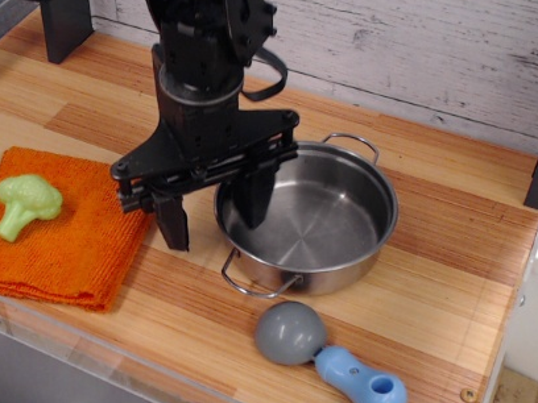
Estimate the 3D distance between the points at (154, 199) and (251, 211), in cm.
6.6
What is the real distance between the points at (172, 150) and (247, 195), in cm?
6.0
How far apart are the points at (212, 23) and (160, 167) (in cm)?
8.5
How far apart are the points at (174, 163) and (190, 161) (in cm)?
0.8
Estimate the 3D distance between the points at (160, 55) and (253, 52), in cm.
5.1
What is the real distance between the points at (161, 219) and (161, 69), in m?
0.081
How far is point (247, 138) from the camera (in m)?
0.411
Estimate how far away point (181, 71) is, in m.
0.368
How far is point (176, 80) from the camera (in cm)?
37.4
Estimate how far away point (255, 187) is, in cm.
42.8
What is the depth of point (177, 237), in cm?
43.3
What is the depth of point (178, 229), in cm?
42.8
